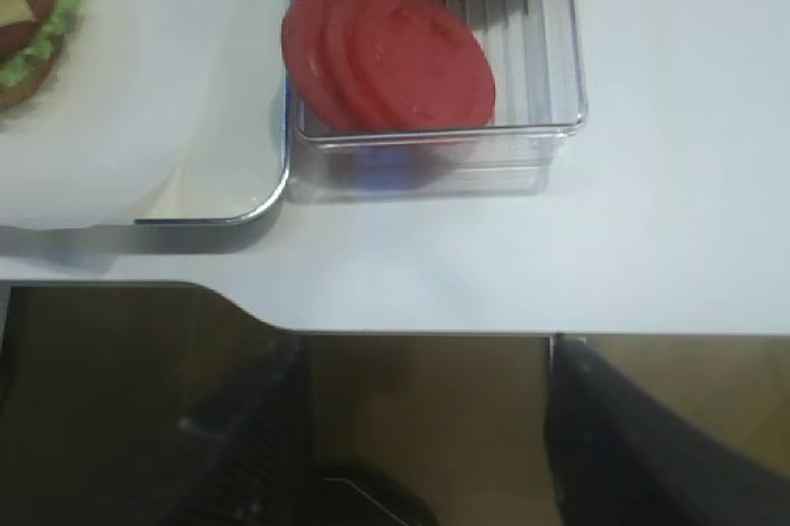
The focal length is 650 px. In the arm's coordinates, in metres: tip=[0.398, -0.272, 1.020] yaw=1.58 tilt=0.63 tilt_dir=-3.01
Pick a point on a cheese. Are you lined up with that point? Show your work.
Cheese: at (16, 10)
Going straight down, the gripper lands at: (477, 413)
Error right in the image: about -0.214 m
Error up in the image: about 0.188 m
Image right, in the arm's axes = (cos(yaw), sin(yaw)) = (cos(1.58), sin(1.58)) = (-0.009, 1.000)
Image up, in the arm's axes = (-sin(yaw), cos(yaw)) = (-1.000, -0.009)
Move = error right * image right + error up * image up = -0.214 * (-0.009, 1.000) + 0.188 * (-1.000, -0.009) = (-0.186, -0.216) m
Target = tip + move = (0.398, -0.272) + (-0.186, -0.216) = (0.212, -0.488) m
Length of the move = sqrt((-0.186)^2 + (-0.216)^2) = 0.285 m
Lined up (within 0.02 m)? 0.285 >= 0.02, so no
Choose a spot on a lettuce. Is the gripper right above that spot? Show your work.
Lettuce: at (19, 66)
Going straight down, the gripper lands at: (477, 413)
Error right in the image: about -0.221 m
Error up in the image: about 0.167 m
Image right, in the arm's axes = (cos(yaw), sin(yaw)) = (cos(1.58), sin(1.58)) = (-0.009, 1.000)
Image up, in the arm's axes = (-sin(yaw), cos(yaw)) = (-1.000, -0.009)
Move = error right * image right + error up * image up = -0.221 * (-0.009, 1.000) + 0.167 * (-1.000, -0.009) = (-0.165, -0.223) m
Target = tip + move = (0.398, -0.272) + (-0.165, -0.223) = (0.233, -0.495) m
Length of the move = sqrt((-0.165)^2 + (-0.223)^2) = 0.277 m
Lined up (within 0.02 m)? 0.277 >= 0.02, so no
